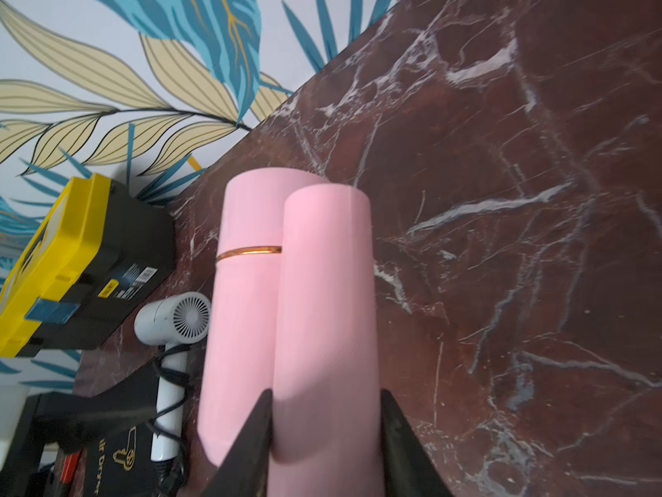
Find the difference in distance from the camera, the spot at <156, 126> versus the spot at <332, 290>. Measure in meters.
About 0.434m
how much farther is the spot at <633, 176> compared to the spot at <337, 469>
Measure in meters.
About 0.128m
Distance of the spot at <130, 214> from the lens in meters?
About 0.506m
